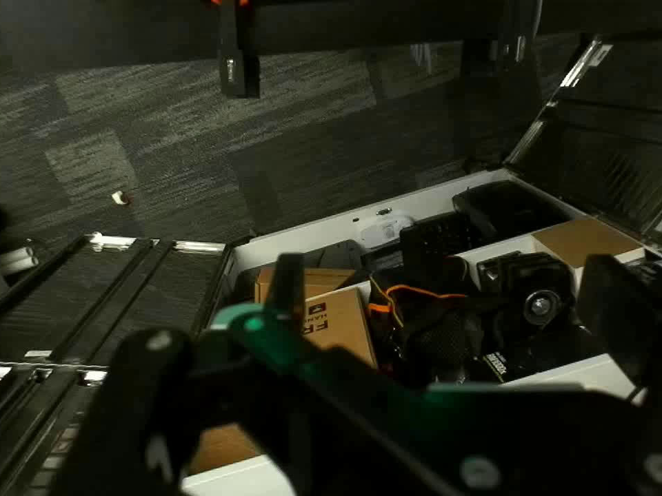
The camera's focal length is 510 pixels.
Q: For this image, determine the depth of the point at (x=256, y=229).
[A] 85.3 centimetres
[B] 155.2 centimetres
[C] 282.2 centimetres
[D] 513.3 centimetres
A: B
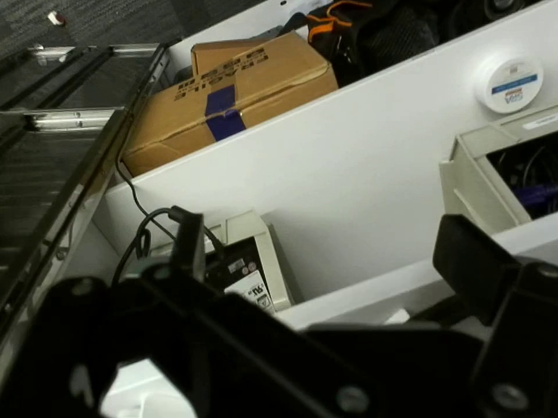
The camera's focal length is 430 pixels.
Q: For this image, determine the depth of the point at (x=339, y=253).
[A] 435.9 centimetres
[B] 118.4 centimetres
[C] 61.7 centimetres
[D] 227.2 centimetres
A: C
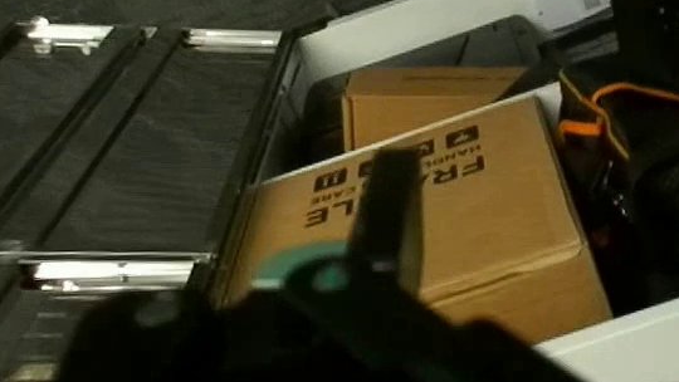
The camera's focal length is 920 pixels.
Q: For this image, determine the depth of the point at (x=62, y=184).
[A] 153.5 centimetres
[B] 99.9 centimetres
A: B
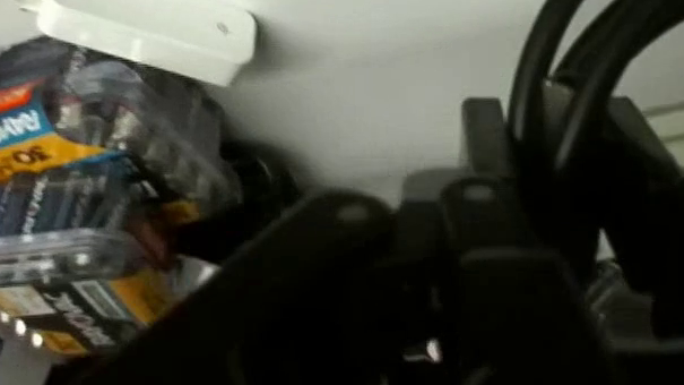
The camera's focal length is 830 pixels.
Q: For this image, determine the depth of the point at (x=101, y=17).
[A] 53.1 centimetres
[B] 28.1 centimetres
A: B
